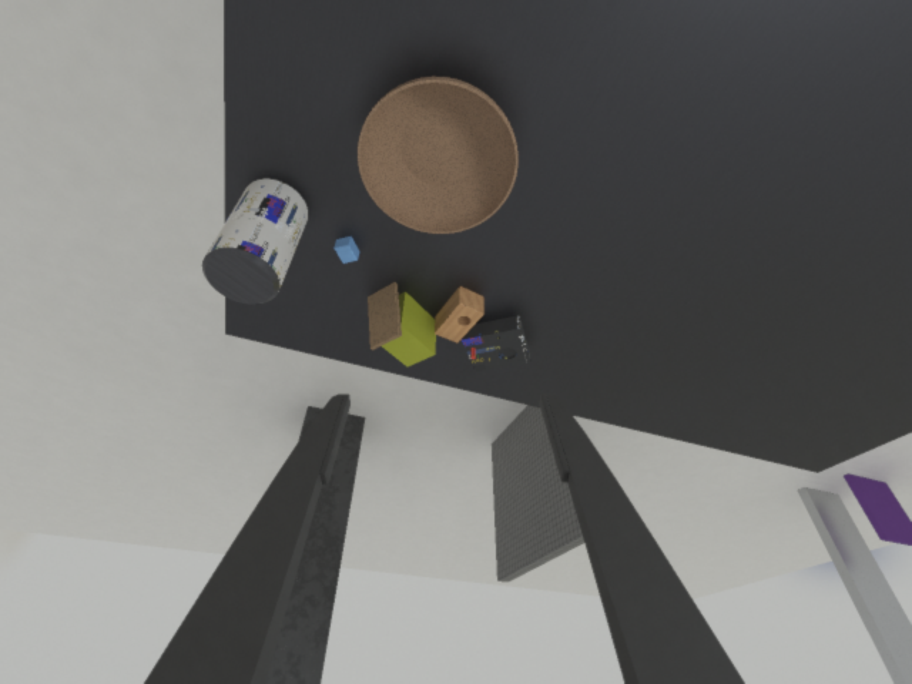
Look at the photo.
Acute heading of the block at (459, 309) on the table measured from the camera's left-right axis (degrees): 59
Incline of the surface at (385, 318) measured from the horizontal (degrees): 75
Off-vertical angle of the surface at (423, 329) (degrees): 0
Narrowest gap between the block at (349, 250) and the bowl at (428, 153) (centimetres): 7.4
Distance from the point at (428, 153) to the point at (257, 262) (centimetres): 19.0
